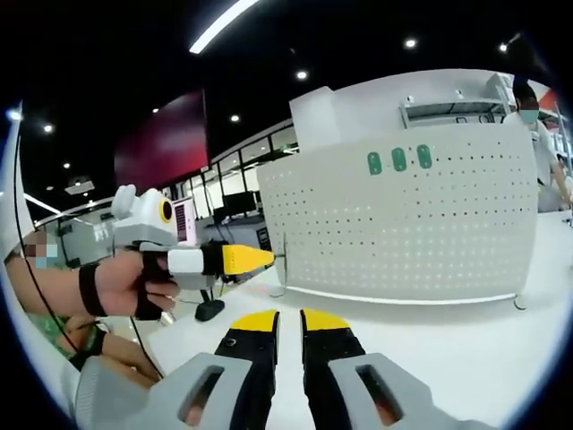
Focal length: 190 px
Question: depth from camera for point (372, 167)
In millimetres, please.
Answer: Looking through the camera, point (372, 167) is about 336 millimeters away.

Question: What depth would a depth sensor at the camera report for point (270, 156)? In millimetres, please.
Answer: The camera sees point (270, 156) at a depth of 4118 millimeters.

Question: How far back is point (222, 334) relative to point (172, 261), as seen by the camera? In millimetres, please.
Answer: The additional distance from the camera to point (222, 334), beyond point (172, 261), is 238 millimeters.

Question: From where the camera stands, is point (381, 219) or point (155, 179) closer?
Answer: Point (381, 219) and point (155, 179) differ in depth, and the closer of them is point (381, 219).

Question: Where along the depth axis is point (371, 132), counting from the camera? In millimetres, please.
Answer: The depth of point (371, 132) is 2319 millimeters.

